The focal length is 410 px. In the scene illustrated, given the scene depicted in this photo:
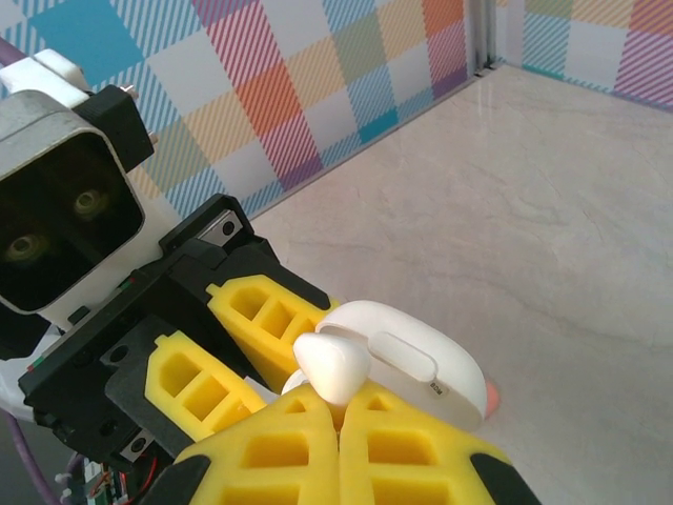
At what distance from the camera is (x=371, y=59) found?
0.693 m

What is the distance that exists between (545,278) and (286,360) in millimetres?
401

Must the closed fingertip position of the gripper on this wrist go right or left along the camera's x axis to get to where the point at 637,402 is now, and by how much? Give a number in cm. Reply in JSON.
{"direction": "right", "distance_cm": 25.4}

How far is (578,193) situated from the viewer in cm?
49.9

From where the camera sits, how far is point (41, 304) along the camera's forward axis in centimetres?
10.4

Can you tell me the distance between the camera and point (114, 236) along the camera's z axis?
11.4cm

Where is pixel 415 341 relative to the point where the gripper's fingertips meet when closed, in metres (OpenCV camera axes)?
(0.018, -0.015, 0.003)

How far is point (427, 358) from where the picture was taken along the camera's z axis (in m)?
0.092

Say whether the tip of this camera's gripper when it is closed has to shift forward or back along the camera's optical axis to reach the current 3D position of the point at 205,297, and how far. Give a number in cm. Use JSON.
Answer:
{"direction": "forward", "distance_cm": 3.7}

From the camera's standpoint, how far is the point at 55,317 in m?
0.133

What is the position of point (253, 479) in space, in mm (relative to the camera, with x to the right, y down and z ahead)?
(-11, 32, 58)

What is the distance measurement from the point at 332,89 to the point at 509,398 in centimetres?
53.6

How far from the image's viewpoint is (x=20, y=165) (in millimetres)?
85

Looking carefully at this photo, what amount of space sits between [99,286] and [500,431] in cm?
34.4

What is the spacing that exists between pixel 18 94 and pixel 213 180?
59.1 centimetres

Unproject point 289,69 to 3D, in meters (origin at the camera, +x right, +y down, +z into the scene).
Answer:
(-0.064, -0.282, 0.631)

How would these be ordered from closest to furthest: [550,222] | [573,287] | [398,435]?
[398,435] < [573,287] < [550,222]

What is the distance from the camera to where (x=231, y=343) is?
0.489ft

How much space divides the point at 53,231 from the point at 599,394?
0.412 metres

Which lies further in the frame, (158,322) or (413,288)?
(413,288)

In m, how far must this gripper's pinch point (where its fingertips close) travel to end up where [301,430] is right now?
0.024

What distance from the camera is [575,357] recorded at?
37.8 cm

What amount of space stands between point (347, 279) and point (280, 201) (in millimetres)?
222

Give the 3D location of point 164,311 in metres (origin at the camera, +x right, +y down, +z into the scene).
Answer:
(-0.057, 0.020, 0.139)

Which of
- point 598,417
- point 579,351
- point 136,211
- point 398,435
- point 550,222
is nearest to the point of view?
point 398,435

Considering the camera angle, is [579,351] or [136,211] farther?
[579,351]
